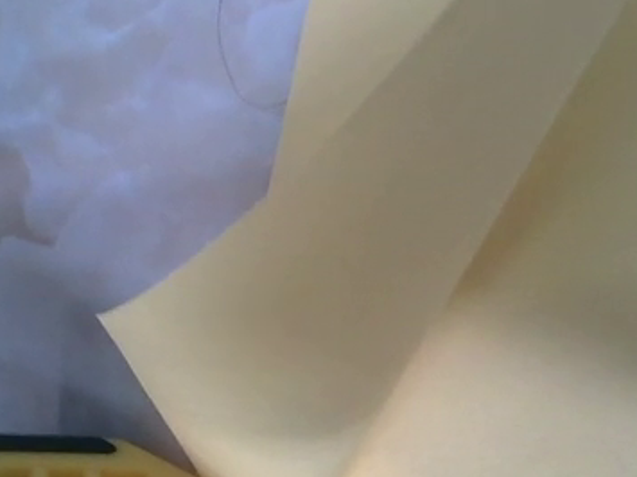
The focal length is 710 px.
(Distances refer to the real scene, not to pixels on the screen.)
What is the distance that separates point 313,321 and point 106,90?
6.6 centimetres

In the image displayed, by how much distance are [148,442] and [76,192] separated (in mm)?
62

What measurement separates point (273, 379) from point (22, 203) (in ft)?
0.259

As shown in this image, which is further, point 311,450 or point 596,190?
point 311,450

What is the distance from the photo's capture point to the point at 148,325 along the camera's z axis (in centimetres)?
15.4

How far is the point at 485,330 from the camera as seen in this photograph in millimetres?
121

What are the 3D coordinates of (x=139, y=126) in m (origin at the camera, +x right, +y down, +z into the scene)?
(-0.038, -0.023, 0.148)

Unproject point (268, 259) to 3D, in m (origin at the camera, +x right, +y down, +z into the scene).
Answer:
(-0.010, 0.004, 0.136)

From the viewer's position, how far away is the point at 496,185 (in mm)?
115

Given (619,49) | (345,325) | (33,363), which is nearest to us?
(619,49)

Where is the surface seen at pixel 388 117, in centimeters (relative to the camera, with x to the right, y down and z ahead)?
(1.2, -2.0, 12.0)

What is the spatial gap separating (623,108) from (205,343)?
9.1cm

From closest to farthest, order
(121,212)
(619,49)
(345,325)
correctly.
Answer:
(619,49)
(345,325)
(121,212)

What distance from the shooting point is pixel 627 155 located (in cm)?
10.5

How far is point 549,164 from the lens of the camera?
0.111 m

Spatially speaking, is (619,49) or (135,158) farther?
(135,158)

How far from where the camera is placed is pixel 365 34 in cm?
12.1

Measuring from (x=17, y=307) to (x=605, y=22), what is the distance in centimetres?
15.1

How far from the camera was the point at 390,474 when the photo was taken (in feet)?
0.447

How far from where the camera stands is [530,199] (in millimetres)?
113

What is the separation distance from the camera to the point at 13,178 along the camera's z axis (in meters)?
0.171

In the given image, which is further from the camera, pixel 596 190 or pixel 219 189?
pixel 219 189

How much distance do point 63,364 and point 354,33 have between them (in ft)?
0.367
